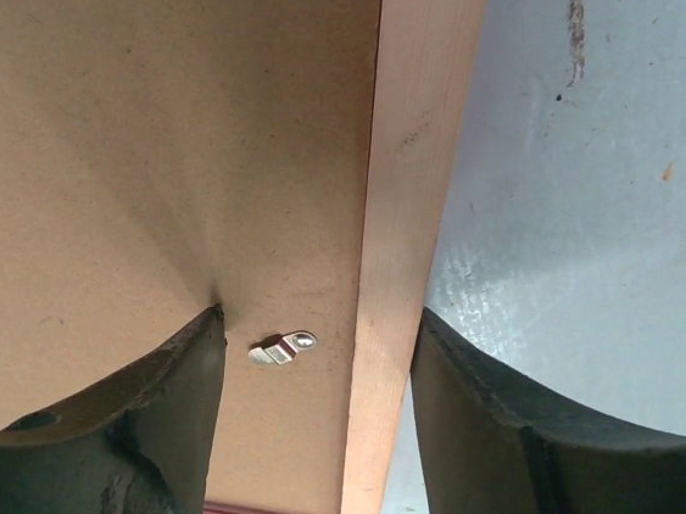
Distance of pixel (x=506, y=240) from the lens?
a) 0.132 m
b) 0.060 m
a
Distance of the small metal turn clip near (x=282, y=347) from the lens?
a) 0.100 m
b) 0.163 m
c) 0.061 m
b
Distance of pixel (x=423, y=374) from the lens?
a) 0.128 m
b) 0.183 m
a
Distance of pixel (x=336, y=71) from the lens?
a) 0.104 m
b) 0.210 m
a
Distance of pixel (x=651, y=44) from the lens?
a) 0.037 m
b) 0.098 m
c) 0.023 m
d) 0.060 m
b
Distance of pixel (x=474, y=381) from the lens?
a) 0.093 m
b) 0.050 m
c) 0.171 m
a
